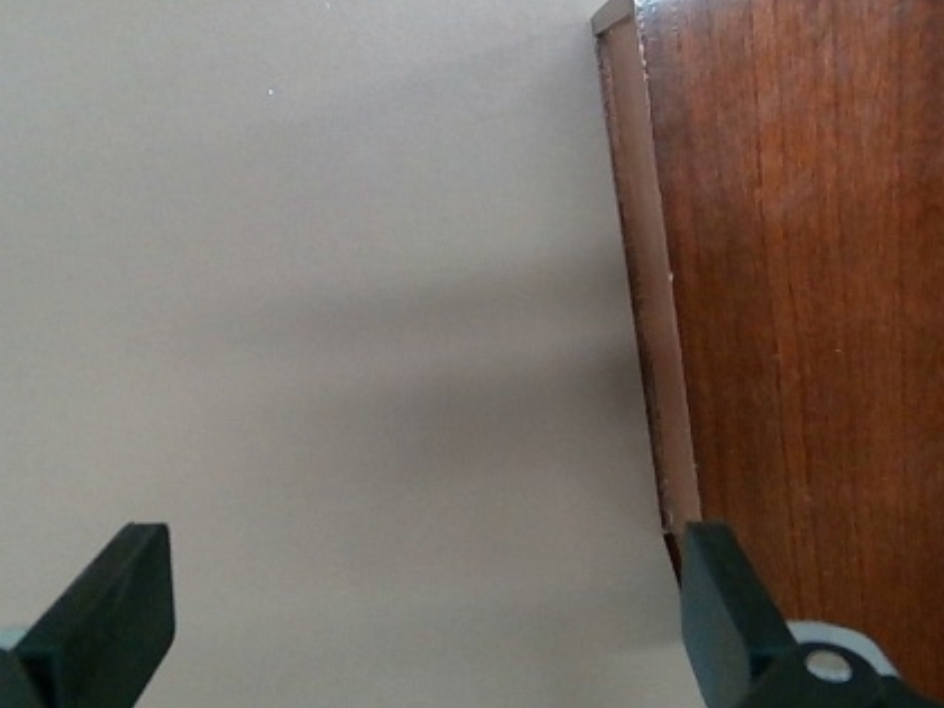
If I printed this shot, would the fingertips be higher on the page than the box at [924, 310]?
No.
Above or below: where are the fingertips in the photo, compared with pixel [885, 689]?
Above.
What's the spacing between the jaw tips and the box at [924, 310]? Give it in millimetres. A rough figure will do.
248 mm.
